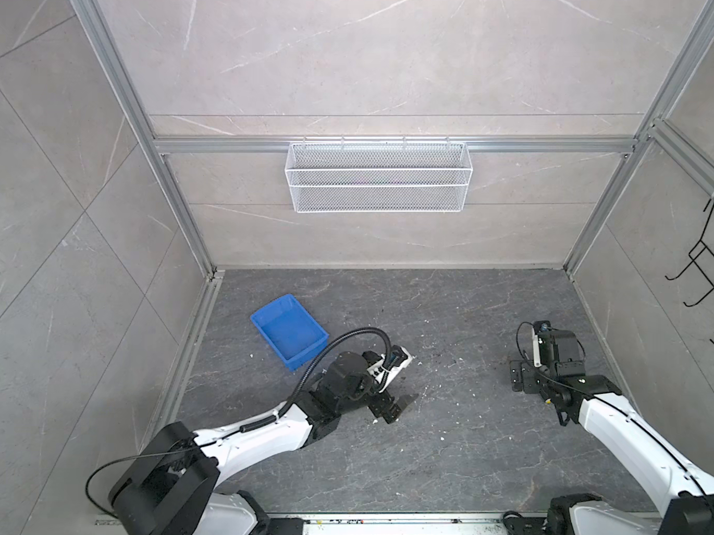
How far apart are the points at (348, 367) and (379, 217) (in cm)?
60.6
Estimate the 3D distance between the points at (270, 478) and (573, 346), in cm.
67.1
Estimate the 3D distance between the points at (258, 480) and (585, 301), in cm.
108.2
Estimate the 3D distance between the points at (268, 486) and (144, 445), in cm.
34.8
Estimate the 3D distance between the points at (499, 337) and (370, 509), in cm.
56.3
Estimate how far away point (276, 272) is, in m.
1.236
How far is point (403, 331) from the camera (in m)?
1.078
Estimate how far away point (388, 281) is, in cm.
120.4
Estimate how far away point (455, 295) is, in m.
1.167
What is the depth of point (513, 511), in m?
0.784
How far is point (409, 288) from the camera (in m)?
1.187
